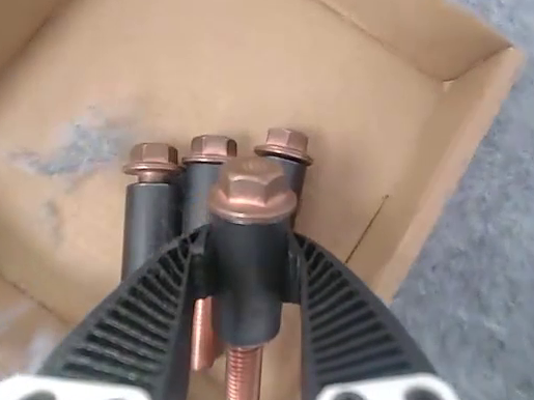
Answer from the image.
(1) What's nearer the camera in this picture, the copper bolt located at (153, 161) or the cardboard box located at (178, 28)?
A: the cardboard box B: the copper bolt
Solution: B
